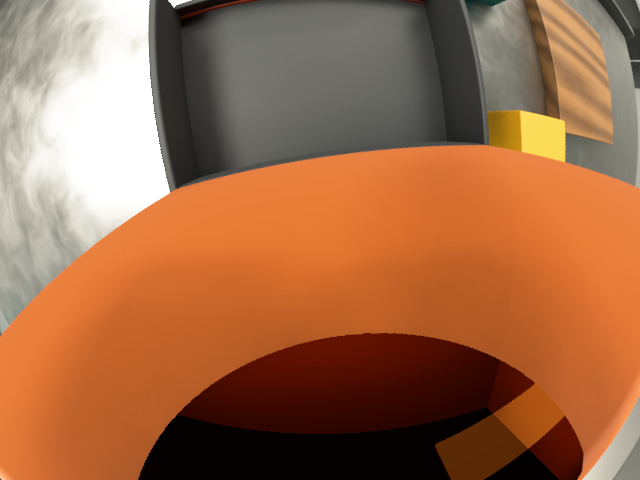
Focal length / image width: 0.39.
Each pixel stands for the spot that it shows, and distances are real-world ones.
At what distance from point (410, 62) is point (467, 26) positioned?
0.06 metres

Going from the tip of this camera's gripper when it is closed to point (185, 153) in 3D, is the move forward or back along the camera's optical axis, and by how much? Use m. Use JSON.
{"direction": "forward", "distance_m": 0.021}

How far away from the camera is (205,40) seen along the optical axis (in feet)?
0.42

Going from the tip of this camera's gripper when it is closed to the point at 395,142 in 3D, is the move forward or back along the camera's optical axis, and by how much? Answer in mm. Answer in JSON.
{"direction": "forward", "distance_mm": 63}

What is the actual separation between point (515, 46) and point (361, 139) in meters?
0.25

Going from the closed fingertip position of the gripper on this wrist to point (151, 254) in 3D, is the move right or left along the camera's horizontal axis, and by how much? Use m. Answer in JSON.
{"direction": "left", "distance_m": 0.027}

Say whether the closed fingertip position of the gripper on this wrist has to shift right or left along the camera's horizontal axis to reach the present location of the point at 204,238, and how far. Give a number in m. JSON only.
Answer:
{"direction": "left", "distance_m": 0.016}

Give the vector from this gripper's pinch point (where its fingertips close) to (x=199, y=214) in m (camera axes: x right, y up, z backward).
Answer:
(-0.026, 0.015, 0.060)

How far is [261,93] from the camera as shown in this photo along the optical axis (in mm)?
154

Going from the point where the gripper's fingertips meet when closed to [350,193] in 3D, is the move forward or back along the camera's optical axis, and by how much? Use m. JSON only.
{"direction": "back", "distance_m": 0.064}

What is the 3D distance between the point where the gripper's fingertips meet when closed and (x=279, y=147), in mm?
95

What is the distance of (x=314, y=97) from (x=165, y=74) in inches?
4.18

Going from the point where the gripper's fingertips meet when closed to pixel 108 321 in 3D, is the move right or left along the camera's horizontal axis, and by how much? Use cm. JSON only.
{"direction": "left", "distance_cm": 2.1}

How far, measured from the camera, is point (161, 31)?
0.09m

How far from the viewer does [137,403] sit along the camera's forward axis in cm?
1.2

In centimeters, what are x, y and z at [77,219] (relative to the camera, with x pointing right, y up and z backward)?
(-24.1, 2.0, -16.0)

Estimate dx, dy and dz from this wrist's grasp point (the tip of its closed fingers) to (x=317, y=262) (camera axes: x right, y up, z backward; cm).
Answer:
(0.5, 0.6, 9.0)

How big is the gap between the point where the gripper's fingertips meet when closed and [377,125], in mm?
123

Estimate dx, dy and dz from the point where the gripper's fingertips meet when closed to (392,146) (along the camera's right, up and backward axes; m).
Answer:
(0.052, 0.069, -0.027)

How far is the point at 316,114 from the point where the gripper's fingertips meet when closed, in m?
0.11
